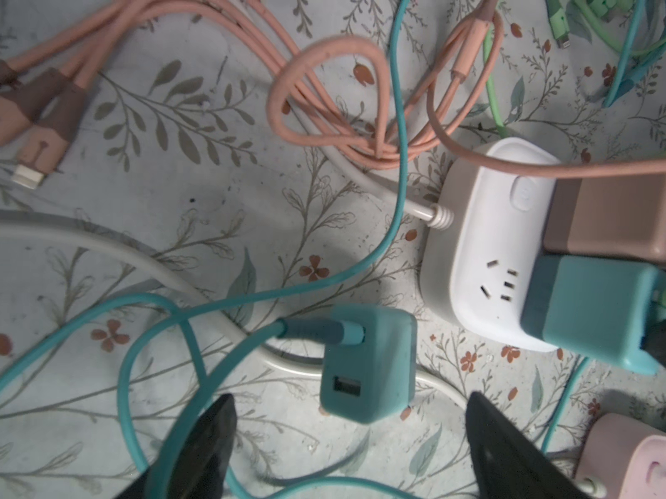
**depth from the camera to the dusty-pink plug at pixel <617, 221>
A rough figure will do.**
0.11 meters

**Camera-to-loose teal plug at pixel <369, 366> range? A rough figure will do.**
0.10 meters

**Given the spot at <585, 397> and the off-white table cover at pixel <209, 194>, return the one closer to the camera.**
The off-white table cover at pixel <209, 194>

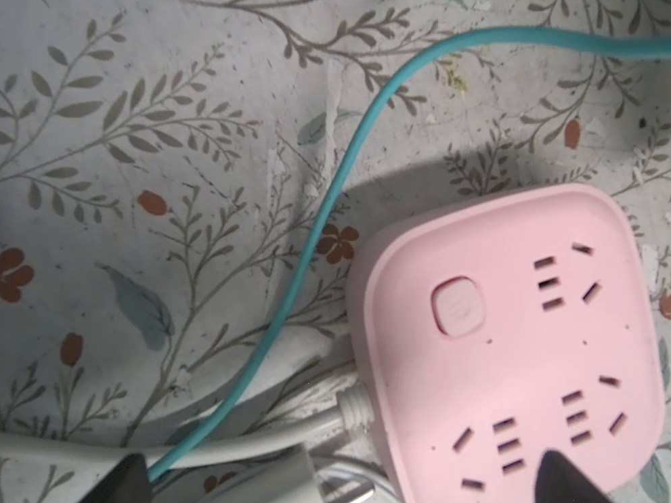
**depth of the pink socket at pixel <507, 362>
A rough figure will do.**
0.14 meters

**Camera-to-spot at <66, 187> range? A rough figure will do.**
0.14 meters

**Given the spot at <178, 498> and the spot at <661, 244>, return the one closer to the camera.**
The spot at <178, 498>

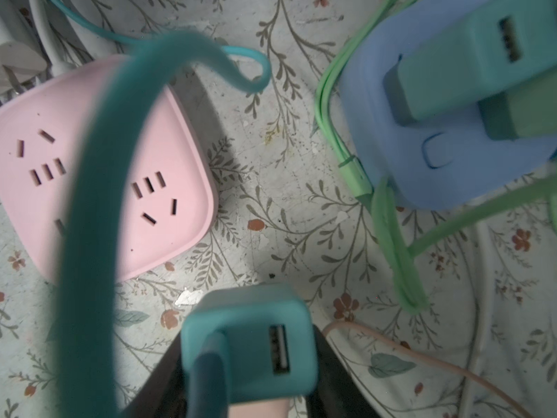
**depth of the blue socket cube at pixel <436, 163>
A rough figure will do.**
0.13 meters

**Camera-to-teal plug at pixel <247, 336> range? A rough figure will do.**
0.07 meters

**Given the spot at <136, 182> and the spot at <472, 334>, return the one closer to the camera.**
The spot at <136, 182>

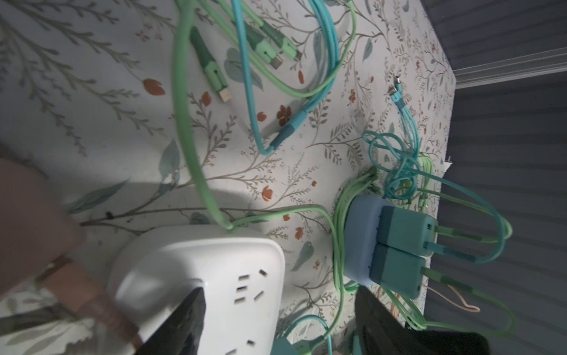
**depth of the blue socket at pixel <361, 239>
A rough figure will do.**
0.23 meters

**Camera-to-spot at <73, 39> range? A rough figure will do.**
0.09 meters

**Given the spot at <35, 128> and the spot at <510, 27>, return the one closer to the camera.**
The spot at <35, 128>

